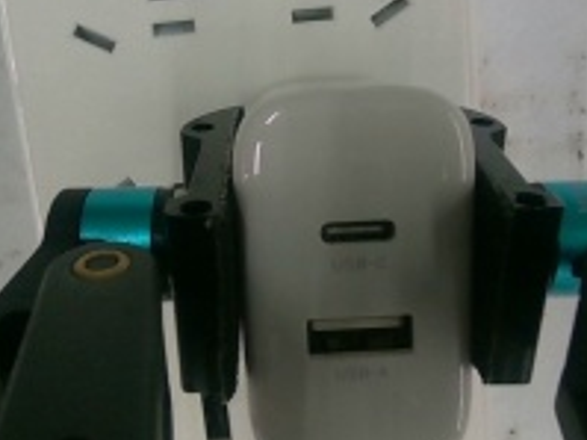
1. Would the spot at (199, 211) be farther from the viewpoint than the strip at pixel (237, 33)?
no
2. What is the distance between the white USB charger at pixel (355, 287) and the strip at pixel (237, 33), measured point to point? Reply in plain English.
The estimated distance from the strip at pixel (237, 33) to the white USB charger at pixel (355, 287) is 5.5 centimeters.
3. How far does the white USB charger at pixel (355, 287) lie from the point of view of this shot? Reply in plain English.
The white USB charger at pixel (355, 287) has a depth from the camera of 8.7 centimeters.
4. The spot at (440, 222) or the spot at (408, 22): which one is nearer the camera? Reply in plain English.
In the comparison between the spot at (440, 222) and the spot at (408, 22), the closer to the camera is the spot at (440, 222).
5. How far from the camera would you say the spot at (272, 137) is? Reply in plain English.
The spot at (272, 137) has a depth from the camera of 8.5 centimeters.
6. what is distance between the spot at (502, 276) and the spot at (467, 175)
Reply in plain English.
A straight line from the spot at (502, 276) to the spot at (467, 175) would be 1.4 centimeters long.
